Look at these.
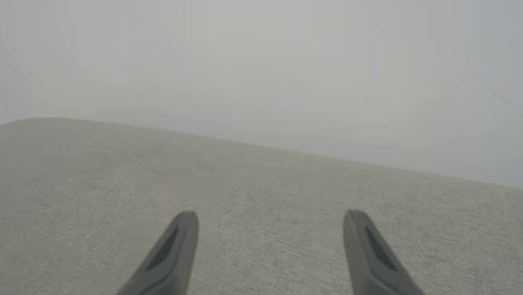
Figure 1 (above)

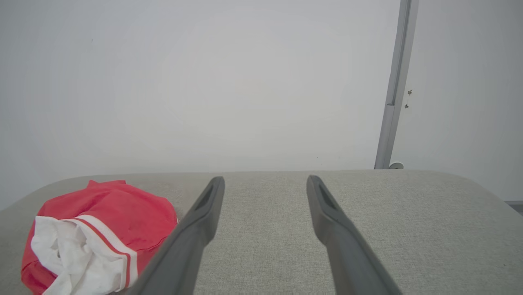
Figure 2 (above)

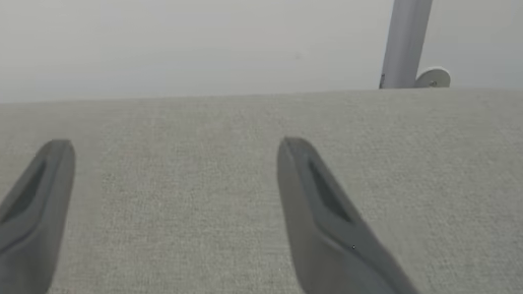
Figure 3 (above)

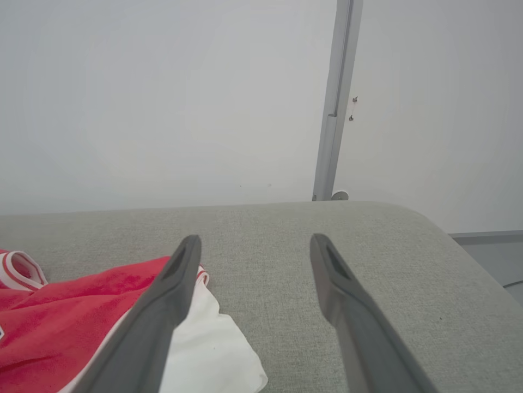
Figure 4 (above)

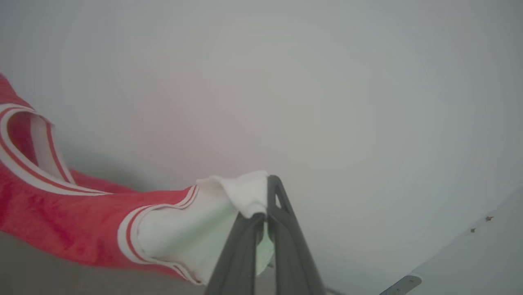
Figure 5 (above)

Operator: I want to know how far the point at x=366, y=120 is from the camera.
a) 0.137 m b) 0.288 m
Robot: b
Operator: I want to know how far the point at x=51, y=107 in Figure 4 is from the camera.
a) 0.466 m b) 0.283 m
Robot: a
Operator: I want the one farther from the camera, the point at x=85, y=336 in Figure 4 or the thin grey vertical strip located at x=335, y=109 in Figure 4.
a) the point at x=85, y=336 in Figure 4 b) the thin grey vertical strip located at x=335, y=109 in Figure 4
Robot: b
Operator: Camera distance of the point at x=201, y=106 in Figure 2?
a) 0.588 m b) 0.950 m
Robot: a
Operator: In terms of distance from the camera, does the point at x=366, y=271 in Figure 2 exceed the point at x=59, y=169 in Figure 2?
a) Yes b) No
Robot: b
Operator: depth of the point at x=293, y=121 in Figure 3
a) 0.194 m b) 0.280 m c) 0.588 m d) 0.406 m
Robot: d
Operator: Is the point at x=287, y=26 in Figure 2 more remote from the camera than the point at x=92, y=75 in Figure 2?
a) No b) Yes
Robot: a
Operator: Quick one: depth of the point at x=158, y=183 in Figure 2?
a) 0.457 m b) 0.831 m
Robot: a
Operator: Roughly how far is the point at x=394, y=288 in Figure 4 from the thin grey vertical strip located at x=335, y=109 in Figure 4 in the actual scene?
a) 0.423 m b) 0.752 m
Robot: a
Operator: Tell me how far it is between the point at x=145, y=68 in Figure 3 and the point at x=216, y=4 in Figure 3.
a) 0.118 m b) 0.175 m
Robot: a
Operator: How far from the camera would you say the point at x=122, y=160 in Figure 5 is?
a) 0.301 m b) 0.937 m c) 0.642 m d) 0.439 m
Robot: d
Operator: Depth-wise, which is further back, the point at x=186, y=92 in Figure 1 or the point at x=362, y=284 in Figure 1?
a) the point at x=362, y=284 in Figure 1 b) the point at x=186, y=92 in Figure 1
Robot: b
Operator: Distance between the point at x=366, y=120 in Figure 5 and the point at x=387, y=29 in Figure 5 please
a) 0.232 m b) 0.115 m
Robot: b
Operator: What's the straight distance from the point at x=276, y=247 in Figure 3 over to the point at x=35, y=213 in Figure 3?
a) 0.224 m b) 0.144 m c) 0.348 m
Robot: a
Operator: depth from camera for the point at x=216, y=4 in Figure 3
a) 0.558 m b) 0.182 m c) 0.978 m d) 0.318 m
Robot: a
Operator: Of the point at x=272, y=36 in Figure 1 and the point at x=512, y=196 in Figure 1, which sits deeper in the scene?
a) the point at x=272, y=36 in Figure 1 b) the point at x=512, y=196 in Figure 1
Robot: a
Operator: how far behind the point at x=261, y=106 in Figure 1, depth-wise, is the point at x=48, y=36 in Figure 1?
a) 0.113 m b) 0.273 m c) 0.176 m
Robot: a
